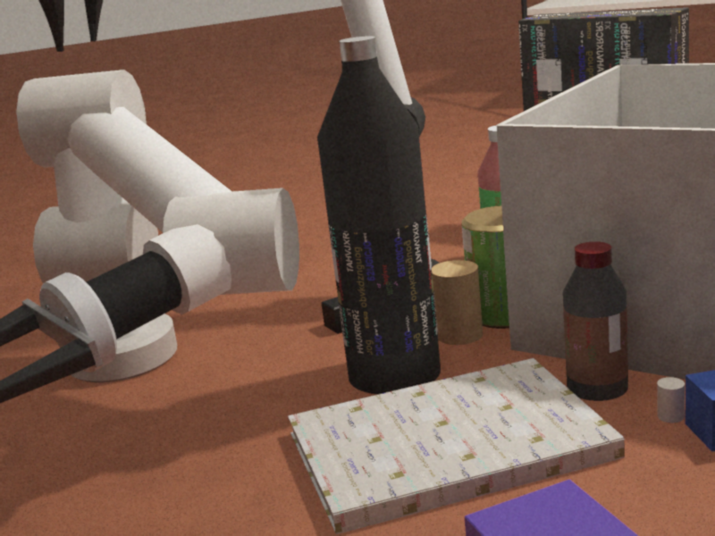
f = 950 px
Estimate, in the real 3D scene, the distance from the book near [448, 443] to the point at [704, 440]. 19.4cm
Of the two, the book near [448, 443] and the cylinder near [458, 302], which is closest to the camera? the book
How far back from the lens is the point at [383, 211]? 79.9cm
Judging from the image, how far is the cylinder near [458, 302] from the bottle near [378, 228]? 16.0cm
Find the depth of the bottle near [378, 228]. 80.3cm
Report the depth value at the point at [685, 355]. 81.4cm
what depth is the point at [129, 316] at 73.6cm
